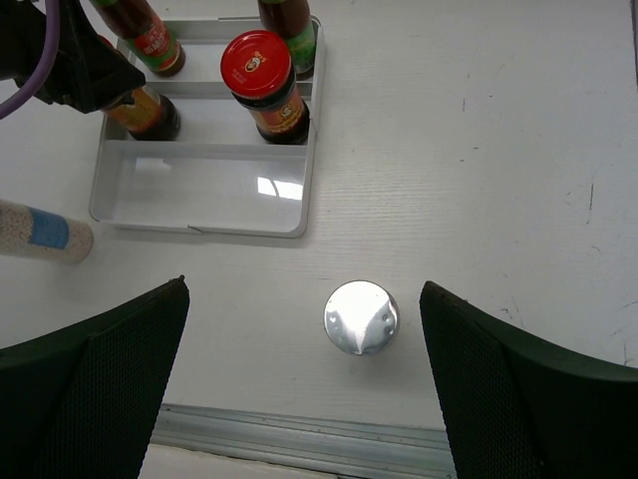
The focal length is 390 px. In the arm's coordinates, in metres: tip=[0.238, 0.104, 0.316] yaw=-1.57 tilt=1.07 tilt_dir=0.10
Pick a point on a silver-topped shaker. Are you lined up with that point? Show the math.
Silver-topped shaker: pixel (361, 317)
Spot straight below the gripper: (346, 302)
Offset right in the picture ≈ 0.011 m
Offset up in the picture ≈ -0.011 m
Picture right, in the arm's axes = (cos(yaw), sin(yaw)) = (cos(-1.57), sin(-1.57)) = (0.001, -1.000)
Picture up, in the arm's axes = (-sin(yaw), cos(yaw)) = (1.000, 0.001)
Move = offset right * picture right + offset up * picture up = 0.011 * (0.001, -1.000) + (-0.011) * (1.000, 0.001) = (-0.011, -0.011) m
New position = tip + move = (0.238, 0.104) + (-0.011, -0.011) = (0.227, 0.093) m
Distance to move = sqrt((-0.011)^2 + (-0.011)^2) = 0.016 m
Lined up (within 0.02 m)? 0.016 < 0.02, so yes
